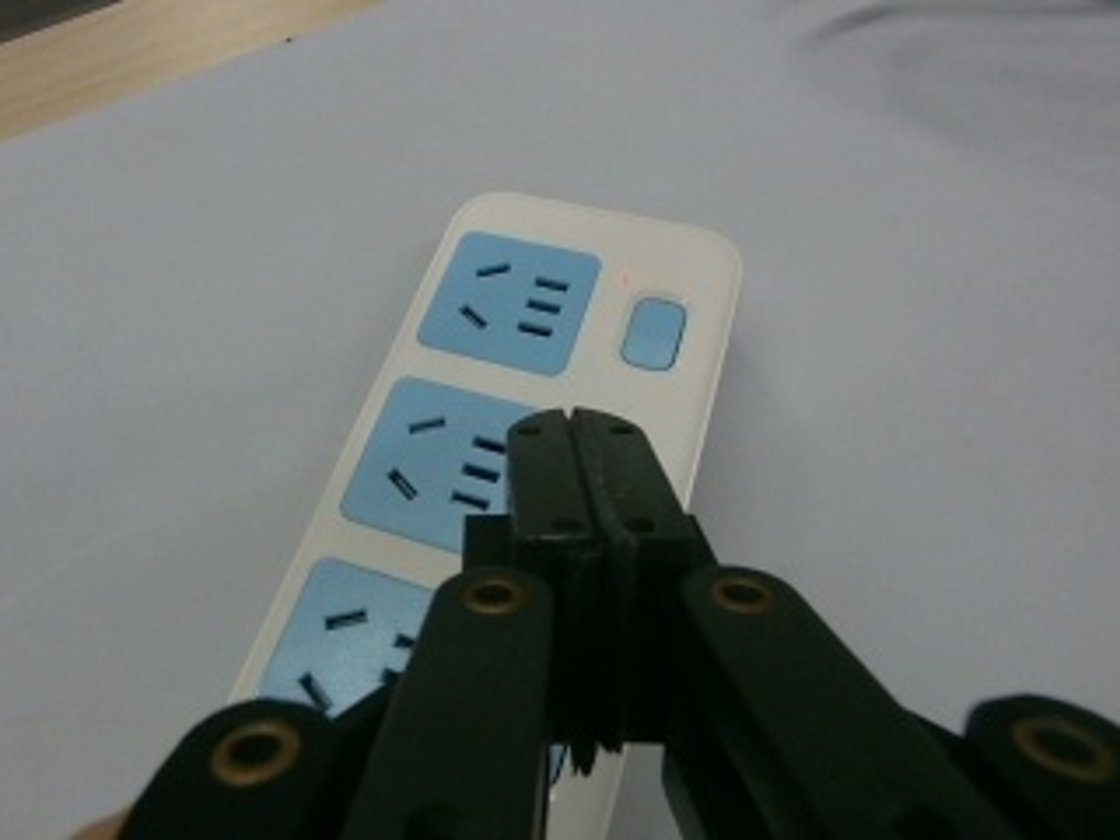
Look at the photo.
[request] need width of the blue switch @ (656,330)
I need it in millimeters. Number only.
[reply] 12
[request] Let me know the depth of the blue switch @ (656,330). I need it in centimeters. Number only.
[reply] 16.4
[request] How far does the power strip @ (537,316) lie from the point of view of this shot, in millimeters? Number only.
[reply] 169
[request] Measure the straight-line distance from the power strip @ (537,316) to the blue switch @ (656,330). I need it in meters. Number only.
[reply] 0.026
